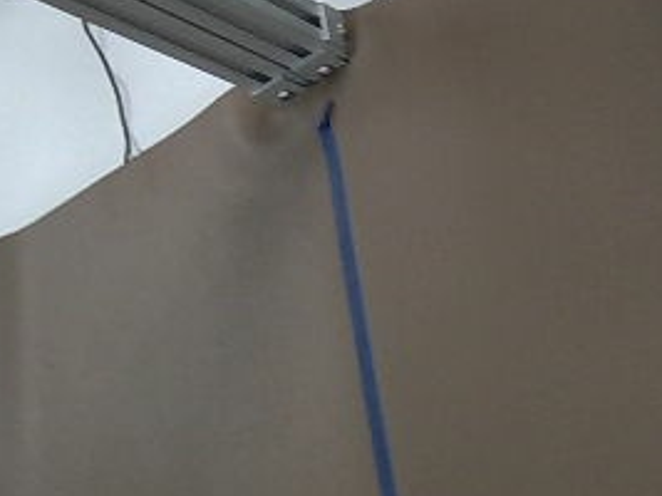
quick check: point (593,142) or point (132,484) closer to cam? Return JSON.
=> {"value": "point (593,142)"}
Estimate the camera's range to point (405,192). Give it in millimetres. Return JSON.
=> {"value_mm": 613}
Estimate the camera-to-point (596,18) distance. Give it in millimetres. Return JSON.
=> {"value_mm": 551}
